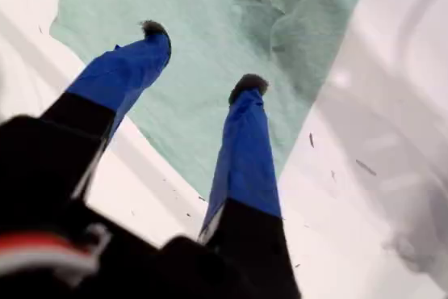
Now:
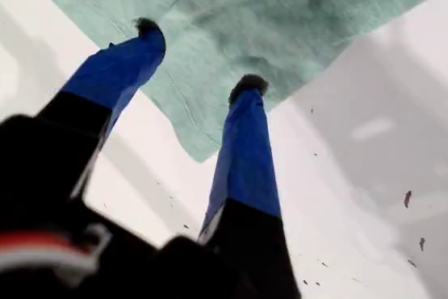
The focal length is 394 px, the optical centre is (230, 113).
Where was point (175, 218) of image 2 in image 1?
[180, 208]
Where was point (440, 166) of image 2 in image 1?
[326, 109]
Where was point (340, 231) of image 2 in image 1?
[284, 183]
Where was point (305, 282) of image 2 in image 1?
hidden
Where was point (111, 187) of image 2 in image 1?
[131, 192]
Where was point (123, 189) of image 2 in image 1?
[139, 191]
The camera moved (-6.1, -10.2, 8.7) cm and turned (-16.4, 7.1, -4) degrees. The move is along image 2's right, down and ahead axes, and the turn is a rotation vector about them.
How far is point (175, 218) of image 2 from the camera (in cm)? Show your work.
In image 1: (180, 208)
Lens distortion: small
Without the rotation = (180, 208) rotated by (16.4, -7.1, 4) degrees = (128, 89)
Disparity in y = 89 - 218 = -129 px
Pixels from centre = 89 - 113 = -24 px
Depth = (focal length * move down - pixels from centre * move ahead) / disparity = (394 * (-10.2) - (-24) * 8.7) / (-129) = (-4018.8 - (-208.8)) / (-129) = -3810 / (-129) = 29.5 cm
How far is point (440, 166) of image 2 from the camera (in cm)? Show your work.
In image 1: (326, 109)
Lens distortion: small
Without the rotation = (326, 109) rotated by (16.4, -7.1, 4) degrees = (282, -1)
Disparity in y = -1 - 166 = -167 px
Pixels from centre = -1 - 113 = -114 px
Depth = (focal length * move down - pixels from centre * move ahead) / disparity = (394 * (-10.2) - (-114) * 8.7) / (-167) = (-4018.8 - (-991.8)) / (-167) = -3027 / (-167) = 18.1 cm
